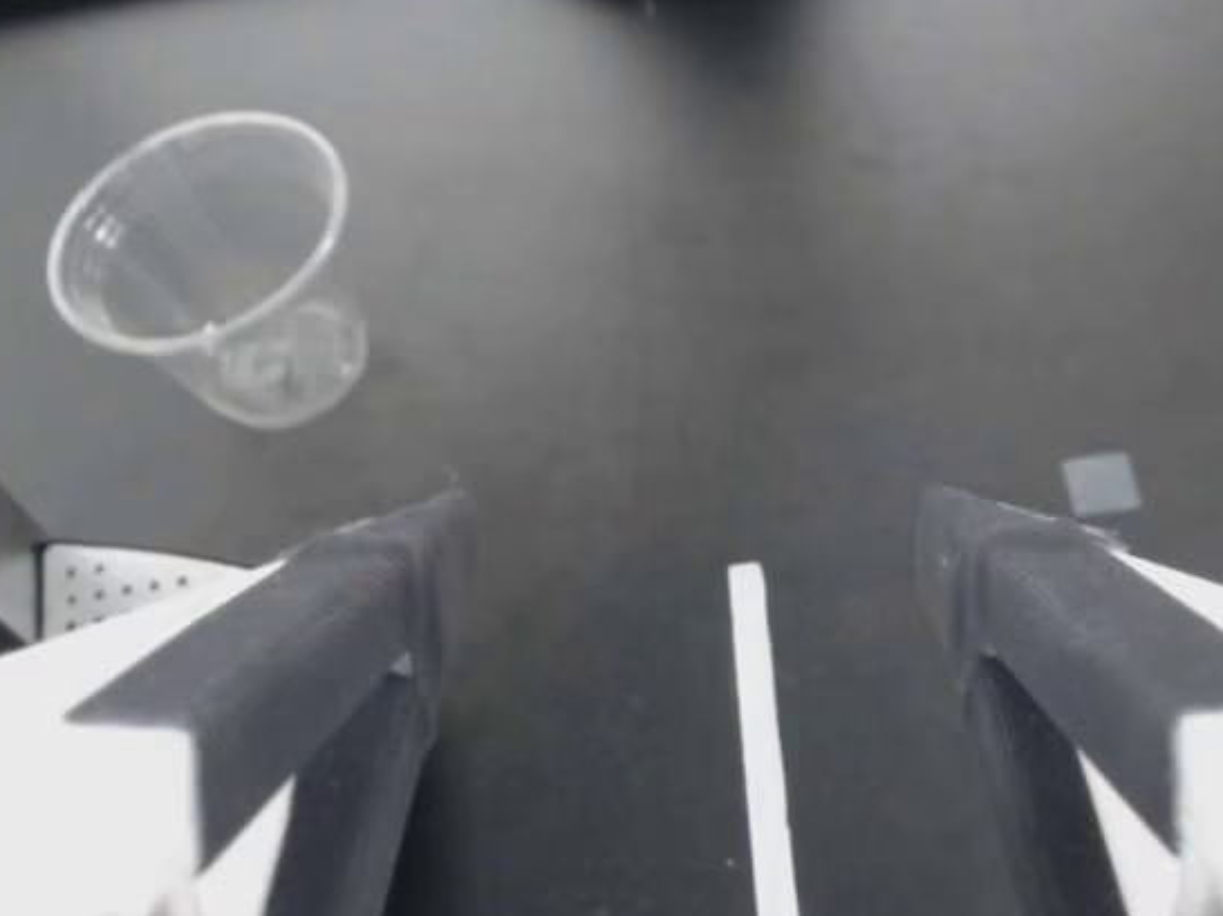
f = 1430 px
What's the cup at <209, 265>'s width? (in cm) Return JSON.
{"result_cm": 8.2}
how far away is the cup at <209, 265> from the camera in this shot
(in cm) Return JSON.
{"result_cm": 47.4}
